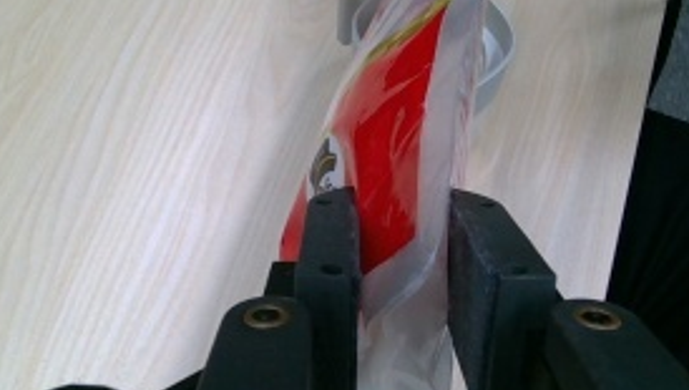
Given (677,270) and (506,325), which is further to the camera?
(677,270)

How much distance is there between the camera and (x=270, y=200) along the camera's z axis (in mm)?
360

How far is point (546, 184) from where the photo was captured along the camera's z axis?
36.0 cm

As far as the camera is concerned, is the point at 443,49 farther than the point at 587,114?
No

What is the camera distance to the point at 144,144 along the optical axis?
0.377 meters

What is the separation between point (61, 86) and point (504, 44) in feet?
0.991

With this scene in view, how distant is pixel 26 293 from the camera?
1.116 ft

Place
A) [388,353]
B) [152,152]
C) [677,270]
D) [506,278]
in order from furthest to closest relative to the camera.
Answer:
1. [677,270]
2. [152,152]
3. [388,353]
4. [506,278]

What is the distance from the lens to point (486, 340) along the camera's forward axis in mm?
83

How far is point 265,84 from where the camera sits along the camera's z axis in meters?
0.392

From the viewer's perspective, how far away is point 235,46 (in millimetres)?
404

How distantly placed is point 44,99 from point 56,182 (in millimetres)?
66

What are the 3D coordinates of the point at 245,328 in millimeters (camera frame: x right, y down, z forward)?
(-13, 18, 73)

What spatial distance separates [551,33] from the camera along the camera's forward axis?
0.402m

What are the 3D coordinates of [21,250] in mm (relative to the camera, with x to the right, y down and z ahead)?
(-206, 36, 351)

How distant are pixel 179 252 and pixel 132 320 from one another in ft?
0.164

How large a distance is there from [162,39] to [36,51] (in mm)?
90

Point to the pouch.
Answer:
(398, 124)
